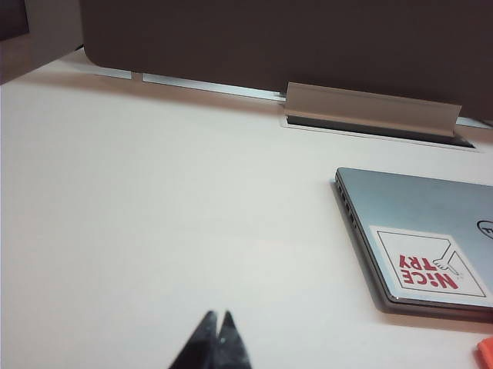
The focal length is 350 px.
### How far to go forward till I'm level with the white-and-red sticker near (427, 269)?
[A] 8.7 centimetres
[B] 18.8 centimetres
[B] 18.8 centimetres

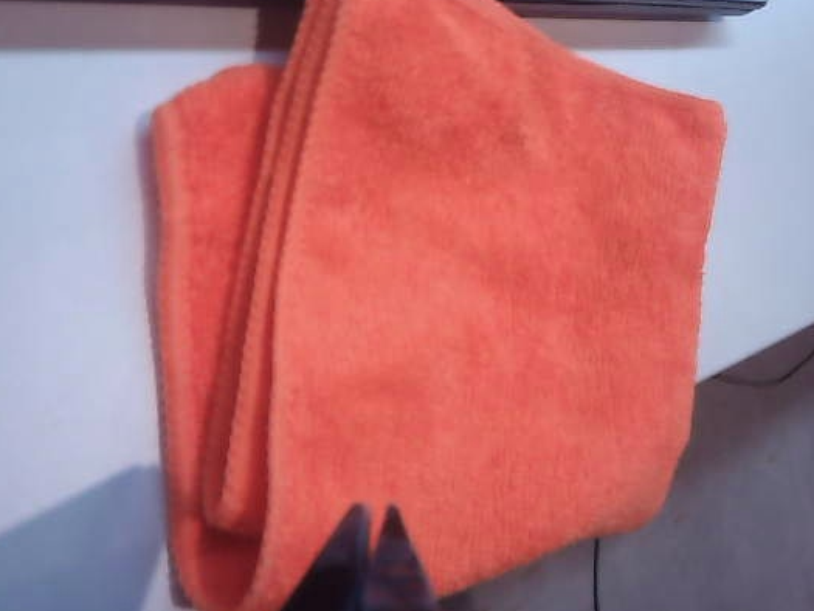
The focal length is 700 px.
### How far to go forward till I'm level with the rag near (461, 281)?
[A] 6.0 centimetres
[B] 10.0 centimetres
[B] 10.0 centimetres

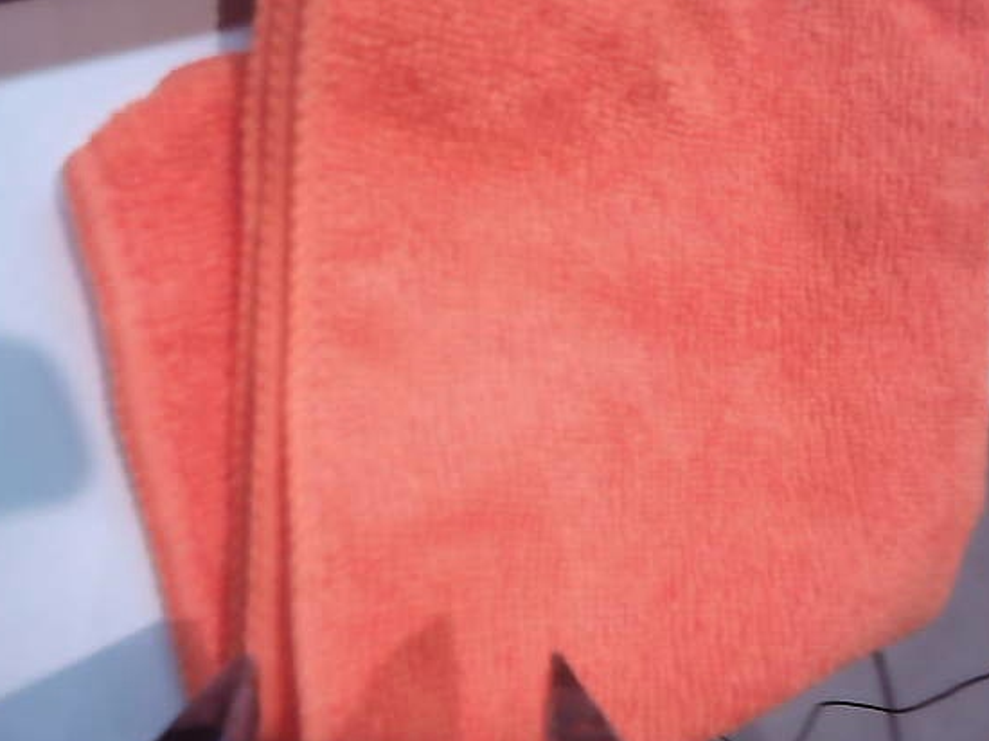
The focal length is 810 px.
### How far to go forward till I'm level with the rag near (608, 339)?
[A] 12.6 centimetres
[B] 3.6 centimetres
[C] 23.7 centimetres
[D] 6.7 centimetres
[D] 6.7 centimetres

